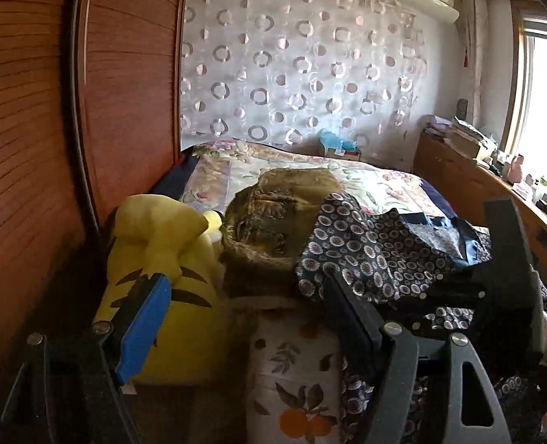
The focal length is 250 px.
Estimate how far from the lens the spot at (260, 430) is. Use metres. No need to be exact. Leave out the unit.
0.15
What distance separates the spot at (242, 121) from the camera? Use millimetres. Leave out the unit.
1972
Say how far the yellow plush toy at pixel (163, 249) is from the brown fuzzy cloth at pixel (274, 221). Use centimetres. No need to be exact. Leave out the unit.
18
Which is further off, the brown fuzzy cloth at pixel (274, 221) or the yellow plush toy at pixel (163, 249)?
yellow plush toy
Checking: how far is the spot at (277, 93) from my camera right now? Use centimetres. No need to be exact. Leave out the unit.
185
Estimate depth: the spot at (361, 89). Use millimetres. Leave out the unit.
1832
